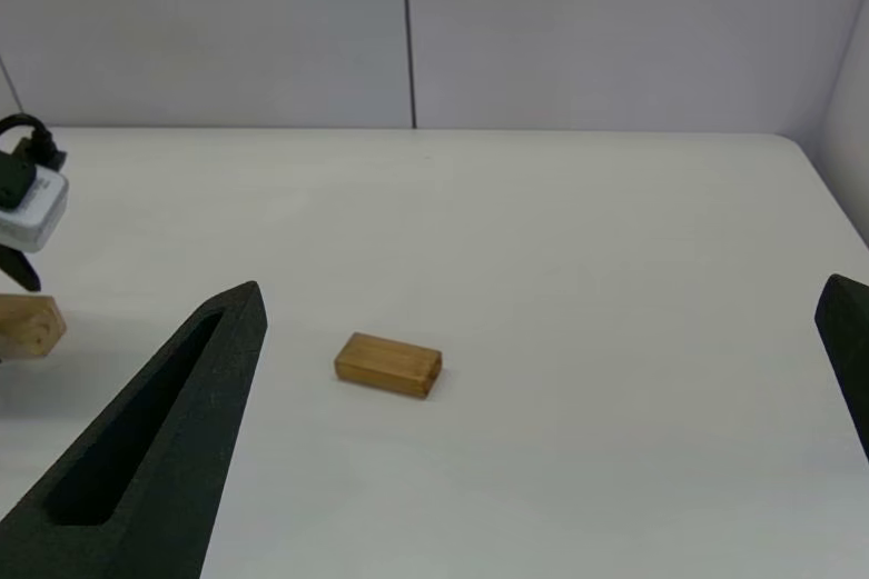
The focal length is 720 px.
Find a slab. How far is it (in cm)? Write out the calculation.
Location: (388, 365)
Edge pixels: (337, 354), (437, 376)
Apparent size = sqrt((437 - 337)^2 + (376 - 354)^2) = 102 px
True size ≈ 5.9 cm
Distance from the camera = focal length * true size / apparent size = 720 * 5.9 / 102 = 41.6 cm
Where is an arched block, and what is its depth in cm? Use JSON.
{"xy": [10, 323], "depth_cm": 41.0}
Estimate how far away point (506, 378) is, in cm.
41.4
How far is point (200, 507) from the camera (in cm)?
9.5
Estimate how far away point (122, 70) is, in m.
0.65
